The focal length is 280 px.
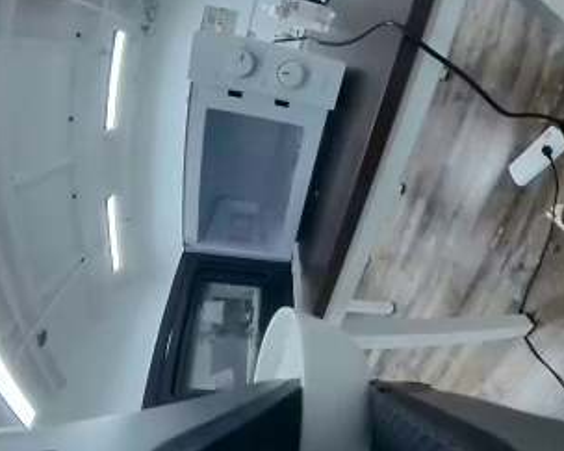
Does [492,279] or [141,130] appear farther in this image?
[141,130]

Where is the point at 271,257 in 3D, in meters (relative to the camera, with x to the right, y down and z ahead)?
(-0.023, 0.070, 0.622)

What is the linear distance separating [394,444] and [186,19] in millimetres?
5165

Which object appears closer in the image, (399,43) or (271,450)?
(271,450)

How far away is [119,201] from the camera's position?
182.87 inches

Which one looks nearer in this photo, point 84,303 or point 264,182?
point 264,182

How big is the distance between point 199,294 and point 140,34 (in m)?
4.915

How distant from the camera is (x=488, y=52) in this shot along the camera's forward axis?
949mm

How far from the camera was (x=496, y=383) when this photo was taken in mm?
717

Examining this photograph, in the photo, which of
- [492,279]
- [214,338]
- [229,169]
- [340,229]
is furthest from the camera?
[492,279]

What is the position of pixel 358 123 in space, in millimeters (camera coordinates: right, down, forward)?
(100, -139, 356)

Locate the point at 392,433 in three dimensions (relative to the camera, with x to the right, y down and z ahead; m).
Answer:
(0.035, 0.071, 0.076)

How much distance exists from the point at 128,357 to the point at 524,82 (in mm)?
5240

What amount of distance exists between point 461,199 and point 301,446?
127.1cm

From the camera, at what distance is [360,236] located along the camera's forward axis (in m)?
0.403

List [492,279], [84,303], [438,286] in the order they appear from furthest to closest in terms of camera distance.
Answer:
[84,303], [438,286], [492,279]

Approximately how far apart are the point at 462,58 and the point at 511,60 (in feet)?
1.149

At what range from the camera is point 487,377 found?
762 mm

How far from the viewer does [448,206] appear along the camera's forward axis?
3.797ft

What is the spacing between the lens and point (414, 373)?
119.6 centimetres

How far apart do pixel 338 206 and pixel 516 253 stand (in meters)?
0.803

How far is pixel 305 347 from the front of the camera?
102mm

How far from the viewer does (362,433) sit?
0.090 meters
